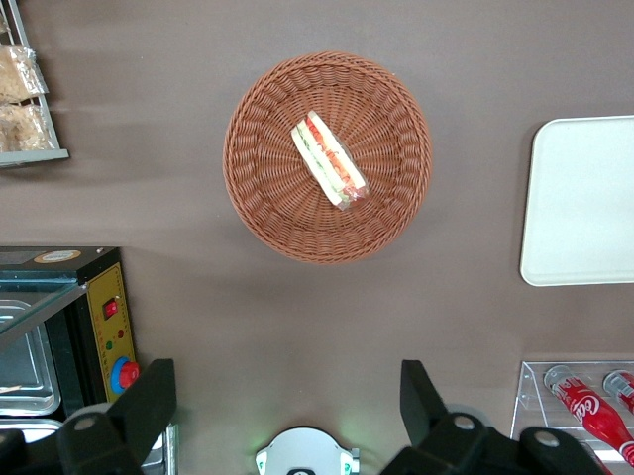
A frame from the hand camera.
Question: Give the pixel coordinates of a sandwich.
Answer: column 329, row 159

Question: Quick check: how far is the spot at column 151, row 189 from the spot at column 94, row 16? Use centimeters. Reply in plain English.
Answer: A straight line from the spot at column 151, row 189 to the spot at column 94, row 16 would be 25.1 centimeters long.

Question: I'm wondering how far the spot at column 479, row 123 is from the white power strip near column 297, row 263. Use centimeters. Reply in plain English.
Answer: I can't tell, because I don't see any white power strip.

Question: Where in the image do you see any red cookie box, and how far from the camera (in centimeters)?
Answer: This photo doesn't show any red cookie box.

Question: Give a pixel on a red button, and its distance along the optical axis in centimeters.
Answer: column 111, row 307, 61.1 centimeters

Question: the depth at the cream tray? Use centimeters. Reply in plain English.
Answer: From the viewpoint of this photo, the cream tray is 59.8 centimeters away.

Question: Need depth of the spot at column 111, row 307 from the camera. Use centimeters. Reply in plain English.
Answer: From the lens, the spot at column 111, row 307 is about 61.1 centimeters away.

